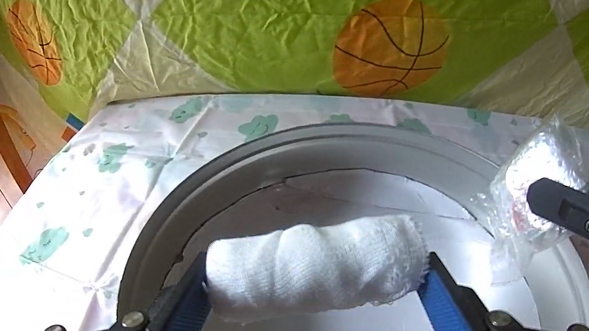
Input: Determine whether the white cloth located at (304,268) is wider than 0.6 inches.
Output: Yes
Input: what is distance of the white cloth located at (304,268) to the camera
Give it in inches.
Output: 3.5 inches
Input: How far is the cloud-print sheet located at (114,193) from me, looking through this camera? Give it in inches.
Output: 10.5 inches
